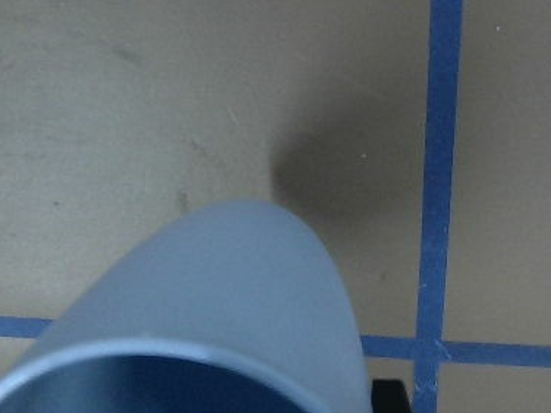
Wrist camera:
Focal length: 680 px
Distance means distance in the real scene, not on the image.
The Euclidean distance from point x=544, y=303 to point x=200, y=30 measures 15.8 cm.
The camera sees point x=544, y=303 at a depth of 24.6 cm.
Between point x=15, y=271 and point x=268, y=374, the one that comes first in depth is point x=268, y=374.
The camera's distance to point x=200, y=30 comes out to 22.6 cm.
